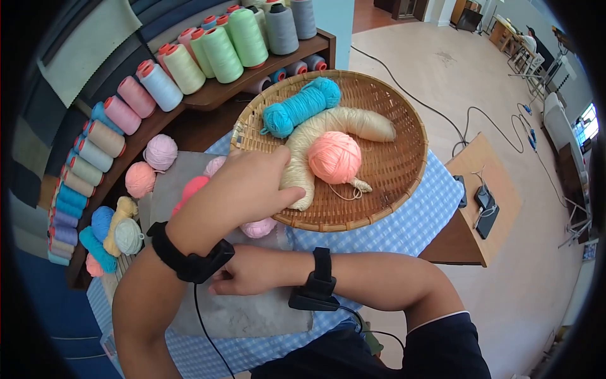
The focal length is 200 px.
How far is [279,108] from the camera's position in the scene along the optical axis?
30.5cm

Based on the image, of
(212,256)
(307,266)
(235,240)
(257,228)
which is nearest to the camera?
(212,256)

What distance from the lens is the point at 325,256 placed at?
0.810ft

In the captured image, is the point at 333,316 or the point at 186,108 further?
the point at 186,108

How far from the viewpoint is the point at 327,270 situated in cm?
22.7

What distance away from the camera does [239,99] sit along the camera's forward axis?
41.5 cm

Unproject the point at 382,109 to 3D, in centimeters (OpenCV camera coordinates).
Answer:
(14.4, -14.6, 33.5)

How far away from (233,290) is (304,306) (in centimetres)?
10.2

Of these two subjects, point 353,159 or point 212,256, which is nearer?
point 212,256

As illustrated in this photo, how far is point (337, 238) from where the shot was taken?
11.92 inches

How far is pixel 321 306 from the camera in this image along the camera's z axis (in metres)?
0.241

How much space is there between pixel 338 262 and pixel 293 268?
0.194 ft

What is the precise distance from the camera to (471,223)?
47.5cm

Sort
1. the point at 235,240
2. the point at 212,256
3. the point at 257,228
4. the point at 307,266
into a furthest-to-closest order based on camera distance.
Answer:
the point at 235,240 > the point at 257,228 > the point at 307,266 > the point at 212,256

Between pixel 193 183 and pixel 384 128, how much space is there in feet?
1.072

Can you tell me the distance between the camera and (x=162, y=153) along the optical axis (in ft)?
1.015

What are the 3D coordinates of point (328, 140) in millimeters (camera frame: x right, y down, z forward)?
(29, -65, 272)

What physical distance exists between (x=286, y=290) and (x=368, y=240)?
0.505ft

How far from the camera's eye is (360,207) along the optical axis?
0.955 feet

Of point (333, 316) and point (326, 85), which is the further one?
point (326, 85)

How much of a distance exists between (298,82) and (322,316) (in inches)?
16.62

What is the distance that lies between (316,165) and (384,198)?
0.119 metres

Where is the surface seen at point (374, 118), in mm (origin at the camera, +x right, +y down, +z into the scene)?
(117, -119, 316)
